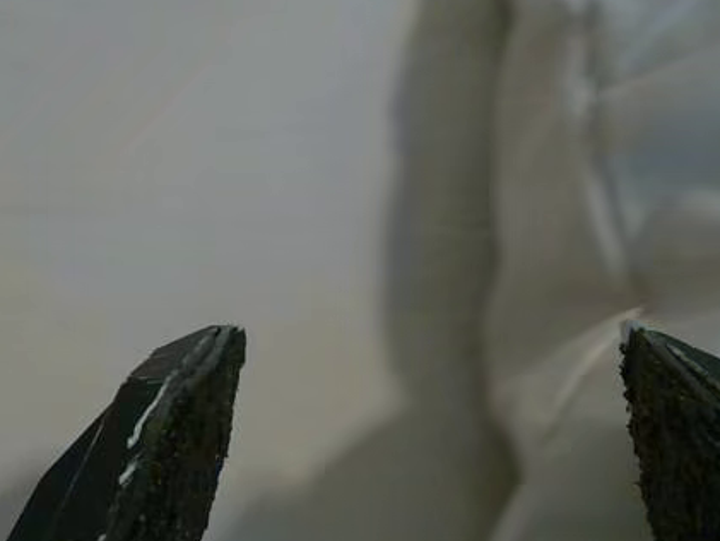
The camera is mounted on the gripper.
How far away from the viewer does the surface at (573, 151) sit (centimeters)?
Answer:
About 19.5 cm from the camera.
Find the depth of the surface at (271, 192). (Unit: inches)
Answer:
Estimated at 10.8 in.
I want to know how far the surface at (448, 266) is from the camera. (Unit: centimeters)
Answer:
Estimated at 27.3 cm.
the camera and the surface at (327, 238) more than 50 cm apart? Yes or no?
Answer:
no
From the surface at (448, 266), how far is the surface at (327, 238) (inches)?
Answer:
The distance is about 1.9 in.
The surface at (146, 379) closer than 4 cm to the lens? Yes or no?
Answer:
no
